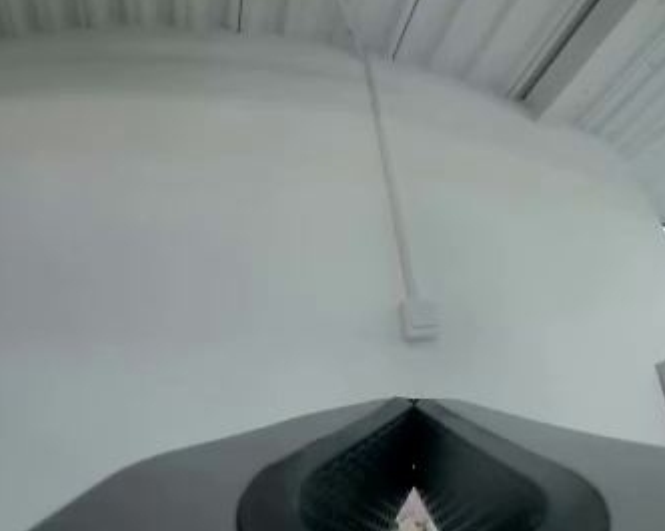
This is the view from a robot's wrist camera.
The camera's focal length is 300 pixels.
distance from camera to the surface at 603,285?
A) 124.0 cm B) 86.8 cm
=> B)
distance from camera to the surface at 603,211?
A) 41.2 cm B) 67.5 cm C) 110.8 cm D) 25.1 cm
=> C)
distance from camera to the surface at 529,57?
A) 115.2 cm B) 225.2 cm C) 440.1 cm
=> A)
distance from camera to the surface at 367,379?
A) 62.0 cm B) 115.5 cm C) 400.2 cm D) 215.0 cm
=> A)
